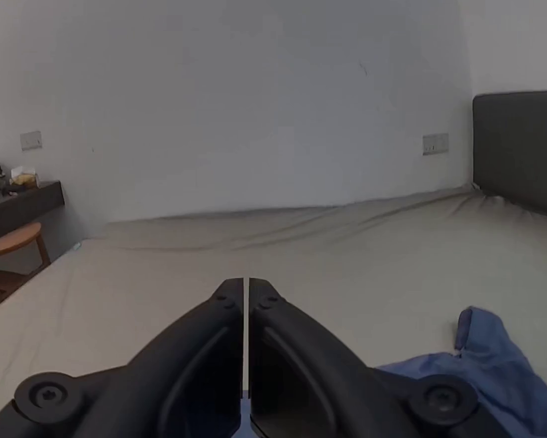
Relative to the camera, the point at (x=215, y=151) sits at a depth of 123.5 cm.
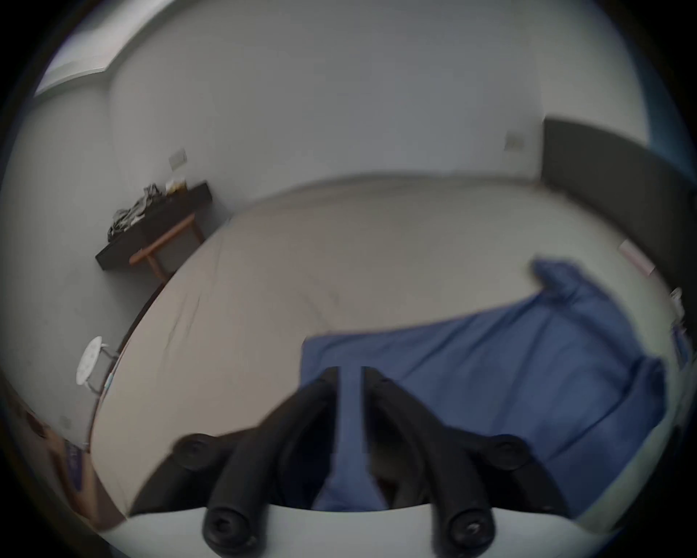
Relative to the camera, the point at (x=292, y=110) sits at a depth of 81.0 cm.
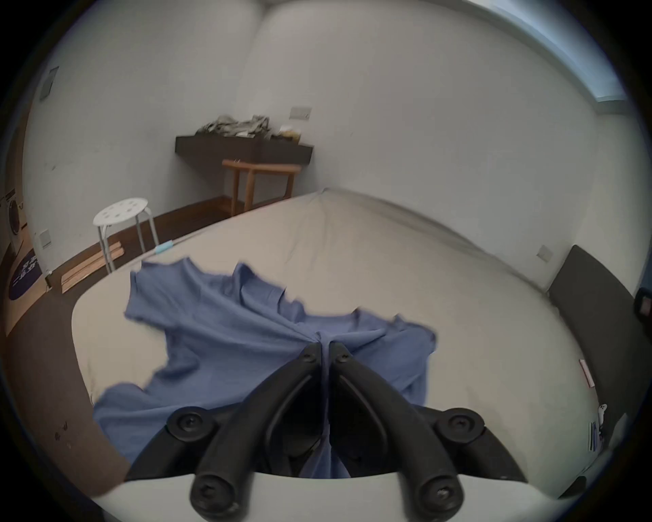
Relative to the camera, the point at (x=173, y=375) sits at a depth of 14.7 cm.
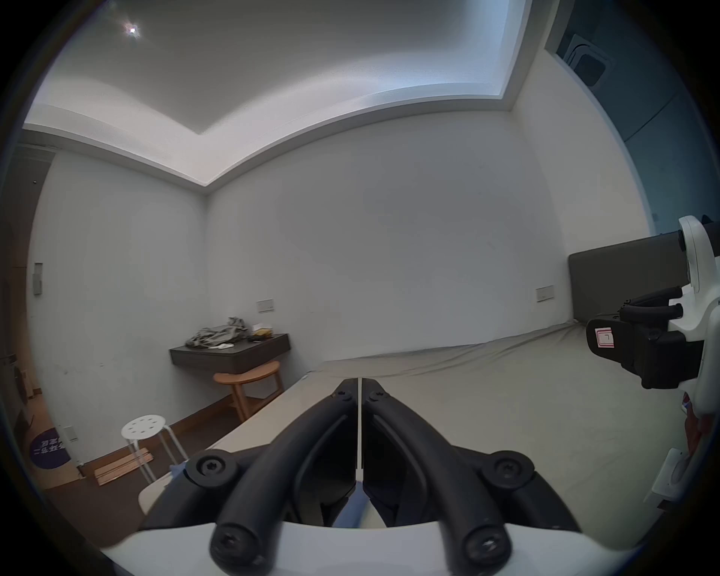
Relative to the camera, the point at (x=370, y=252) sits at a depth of 146.9 cm.
